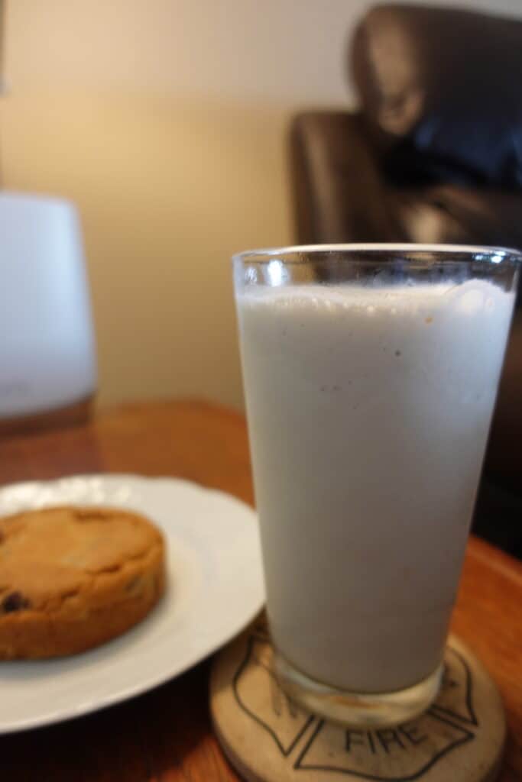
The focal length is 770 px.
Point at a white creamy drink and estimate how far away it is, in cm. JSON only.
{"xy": [368, 464], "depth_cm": 24.0}
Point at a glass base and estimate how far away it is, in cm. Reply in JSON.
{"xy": [357, 702], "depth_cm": 26.4}
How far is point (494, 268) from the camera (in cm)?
23.9
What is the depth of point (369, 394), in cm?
23.4
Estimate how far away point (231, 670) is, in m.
0.280
